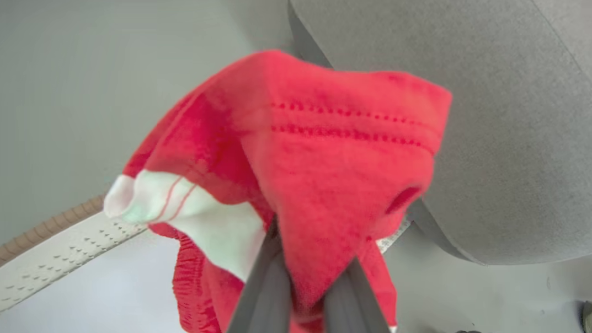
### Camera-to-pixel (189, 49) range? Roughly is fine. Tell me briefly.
Around 42 cm.

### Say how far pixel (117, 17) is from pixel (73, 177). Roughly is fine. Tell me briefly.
Roughly 25 cm in a straight line.

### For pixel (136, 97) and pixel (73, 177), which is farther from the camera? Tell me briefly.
Looks like pixel (136, 97).

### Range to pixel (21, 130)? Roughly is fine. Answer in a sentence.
The depth is 30 cm.

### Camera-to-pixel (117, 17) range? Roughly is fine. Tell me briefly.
Depth: 39 cm.

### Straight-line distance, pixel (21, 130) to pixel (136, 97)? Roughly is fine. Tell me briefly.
Around 13 cm.

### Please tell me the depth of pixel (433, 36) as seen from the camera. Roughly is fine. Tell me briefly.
Maybe 28 cm.

